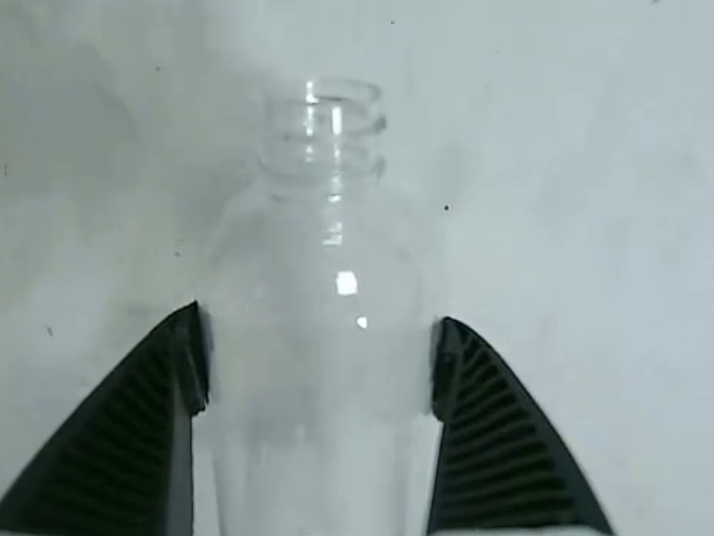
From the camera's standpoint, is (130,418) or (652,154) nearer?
(130,418)

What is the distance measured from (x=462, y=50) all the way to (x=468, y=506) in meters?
0.101

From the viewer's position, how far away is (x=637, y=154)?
0.161 metres

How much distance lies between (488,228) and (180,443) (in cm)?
9.3

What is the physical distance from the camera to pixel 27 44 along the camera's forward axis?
0.500 ft

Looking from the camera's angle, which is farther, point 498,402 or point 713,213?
point 713,213

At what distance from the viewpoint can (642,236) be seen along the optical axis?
0.549 feet

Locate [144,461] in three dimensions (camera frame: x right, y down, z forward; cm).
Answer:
(-3.0, 2.7, 9.5)

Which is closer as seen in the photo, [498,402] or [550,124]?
[498,402]

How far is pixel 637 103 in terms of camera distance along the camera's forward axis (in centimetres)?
15.7

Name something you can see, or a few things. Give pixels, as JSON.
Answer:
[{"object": "bottle", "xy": [319, 355]}]

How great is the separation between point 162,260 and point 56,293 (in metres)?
0.029

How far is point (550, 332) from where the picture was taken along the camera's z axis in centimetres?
17.6

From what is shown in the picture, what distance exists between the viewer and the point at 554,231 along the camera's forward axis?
0.167 metres

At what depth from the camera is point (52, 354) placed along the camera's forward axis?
17.7 centimetres

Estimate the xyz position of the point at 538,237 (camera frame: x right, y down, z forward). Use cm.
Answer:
(4.4, -0.7, 16.7)

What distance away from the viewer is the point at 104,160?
0.161m
